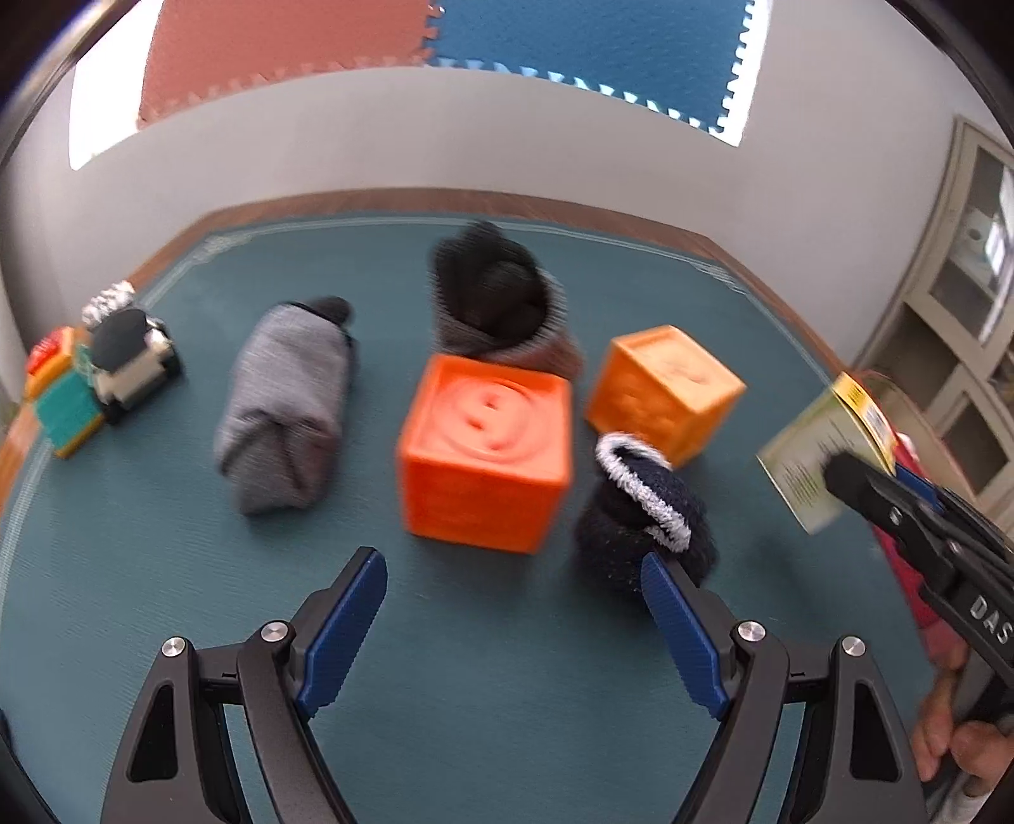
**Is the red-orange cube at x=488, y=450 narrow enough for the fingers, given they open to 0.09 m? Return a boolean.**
True

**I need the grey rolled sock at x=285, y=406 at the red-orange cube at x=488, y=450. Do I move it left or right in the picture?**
Right.

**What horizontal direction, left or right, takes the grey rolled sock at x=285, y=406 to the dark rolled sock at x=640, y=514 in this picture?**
Right.

